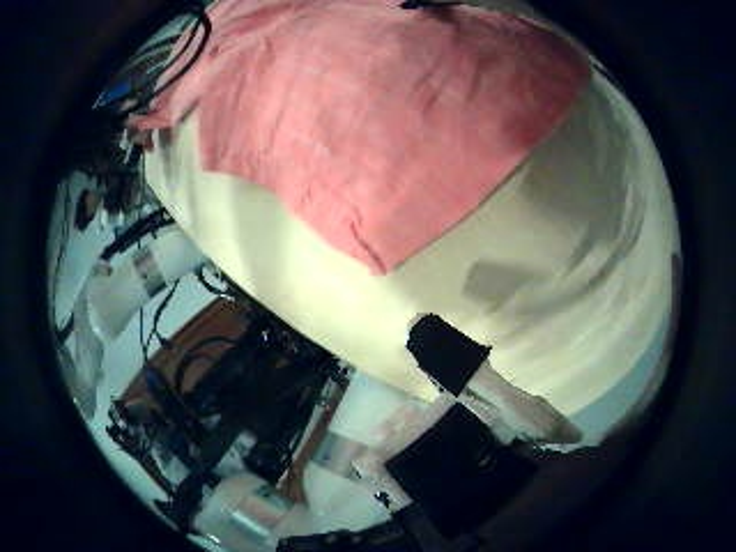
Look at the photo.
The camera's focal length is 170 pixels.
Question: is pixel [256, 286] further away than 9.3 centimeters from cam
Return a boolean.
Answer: true

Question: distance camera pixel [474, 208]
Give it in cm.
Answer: 6.8

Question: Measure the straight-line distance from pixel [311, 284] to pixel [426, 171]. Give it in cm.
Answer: 11.4

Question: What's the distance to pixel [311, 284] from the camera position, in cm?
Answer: 13.9

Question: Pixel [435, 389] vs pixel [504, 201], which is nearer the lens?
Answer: pixel [504, 201]

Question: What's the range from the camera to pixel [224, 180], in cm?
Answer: 11.7

